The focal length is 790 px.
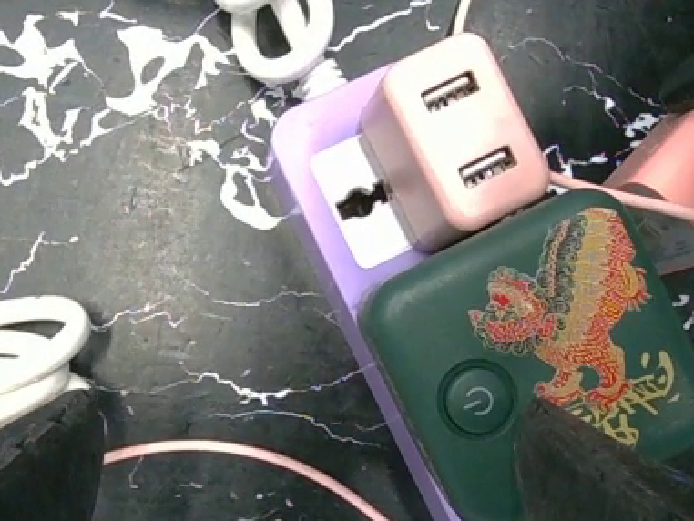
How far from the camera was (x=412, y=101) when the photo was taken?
17.1cm

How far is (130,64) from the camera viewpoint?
0.786 feet

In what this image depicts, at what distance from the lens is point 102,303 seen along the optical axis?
9.11 inches

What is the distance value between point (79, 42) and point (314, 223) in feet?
0.31

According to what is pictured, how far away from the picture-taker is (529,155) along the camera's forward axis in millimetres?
172

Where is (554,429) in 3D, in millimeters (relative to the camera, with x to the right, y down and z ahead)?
(33, 27, 127)

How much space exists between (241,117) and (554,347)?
130 mm

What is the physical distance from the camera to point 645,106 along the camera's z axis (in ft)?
0.85

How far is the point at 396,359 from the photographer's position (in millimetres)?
153

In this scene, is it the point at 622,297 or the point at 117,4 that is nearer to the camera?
the point at 622,297

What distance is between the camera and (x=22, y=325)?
22.3 cm

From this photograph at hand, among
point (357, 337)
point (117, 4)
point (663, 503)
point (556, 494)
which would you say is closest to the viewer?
point (663, 503)

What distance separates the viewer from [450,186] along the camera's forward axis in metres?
0.17

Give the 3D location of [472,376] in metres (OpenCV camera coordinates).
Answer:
(0.024, 0.022, 0.151)

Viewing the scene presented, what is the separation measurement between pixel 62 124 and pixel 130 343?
6.8cm

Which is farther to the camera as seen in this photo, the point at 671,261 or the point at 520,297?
the point at 671,261

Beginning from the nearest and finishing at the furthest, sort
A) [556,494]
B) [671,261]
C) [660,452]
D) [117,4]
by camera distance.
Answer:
[556,494] < [660,452] < [671,261] < [117,4]

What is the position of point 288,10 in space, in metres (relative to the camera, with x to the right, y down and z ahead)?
(-0.017, -0.070, 0.226)

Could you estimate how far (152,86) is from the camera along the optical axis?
0.787 ft

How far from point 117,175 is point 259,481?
0.10 metres

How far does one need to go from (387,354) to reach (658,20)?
172 millimetres

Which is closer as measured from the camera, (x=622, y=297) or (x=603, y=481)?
(x=603, y=481)
